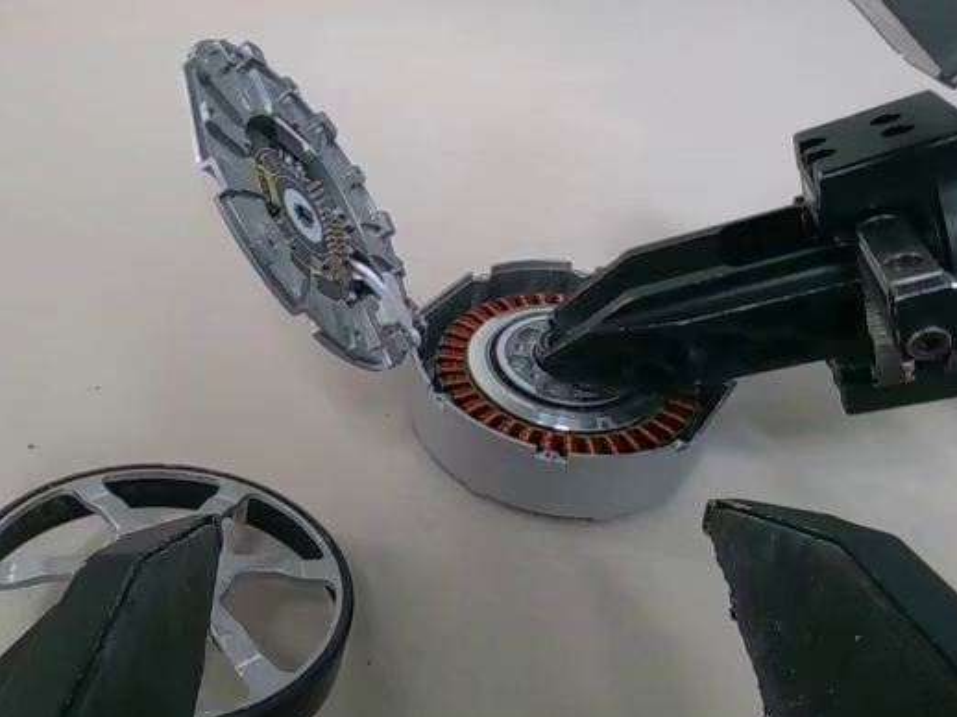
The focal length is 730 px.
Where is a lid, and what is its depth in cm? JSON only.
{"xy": [294, 202], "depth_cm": 18.2}
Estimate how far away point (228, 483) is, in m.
0.17
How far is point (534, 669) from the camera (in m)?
0.16
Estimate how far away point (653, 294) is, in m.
0.17
